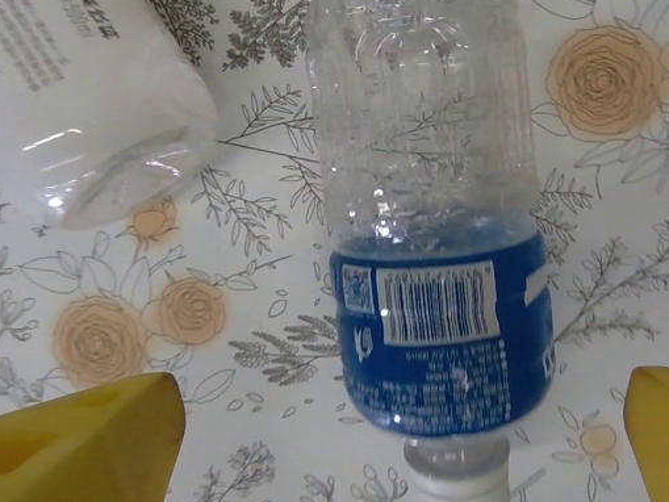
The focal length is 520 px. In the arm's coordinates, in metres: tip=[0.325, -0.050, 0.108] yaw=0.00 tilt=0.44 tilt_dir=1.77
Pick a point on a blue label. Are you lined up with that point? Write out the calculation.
Blue label: pixel (434, 267)
Going straight down, the gripper lands at: (415, 345)
Error right in the image ≈ 0.005 m
Error up in the image ≈ 0.019 m
Image right, in the arm's axes = (cos(yaw), sin(yaw)) = (cos(0.00), sin(0.00)) = (1.000, 0.000)
Image up, in the arm's axes = (-sin(yaw), cos(yaw)) = (0.000, 1.000)
Move = error right * image right + error up * image up = 0.005 * (1.000, 0.000) + 0.019 * (0.000, 1.000) = (0.005, 0.019) m
Target = tip + move = (0.325, -0.050) + (0.005, 0.019) = (0.330, -0.031) m
Distance to move = sqrt(0.005^2 + 0.019^2) = 0.01965 m
Lined up (within 0.02 m)? 0.01965 < 0.02, so yes
